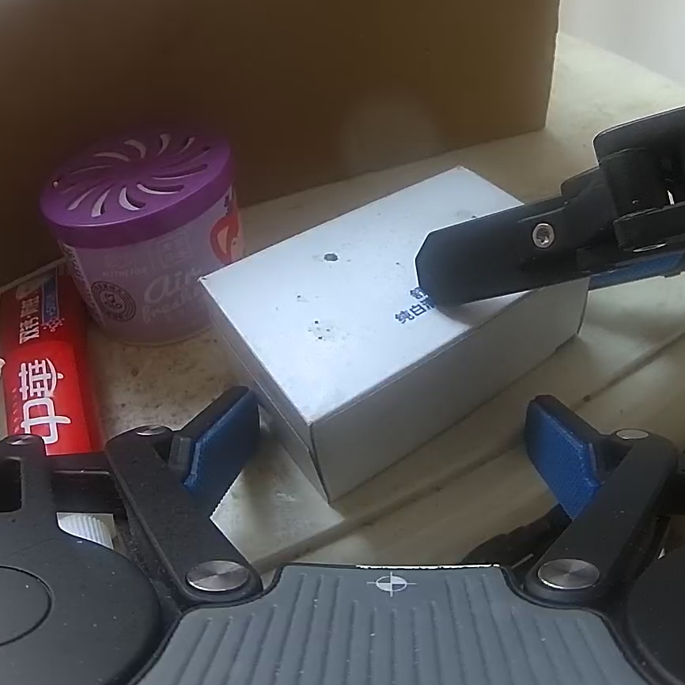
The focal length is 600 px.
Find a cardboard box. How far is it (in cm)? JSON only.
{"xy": [359, 371], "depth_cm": 11.9}
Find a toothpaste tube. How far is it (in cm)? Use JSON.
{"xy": [47, 385], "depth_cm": 14.0}
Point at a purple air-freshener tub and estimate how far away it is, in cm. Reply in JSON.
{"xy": [144, 213], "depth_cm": 14.6}
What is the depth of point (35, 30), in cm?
15.0
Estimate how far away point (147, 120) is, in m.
0.19
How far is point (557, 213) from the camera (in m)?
0.11
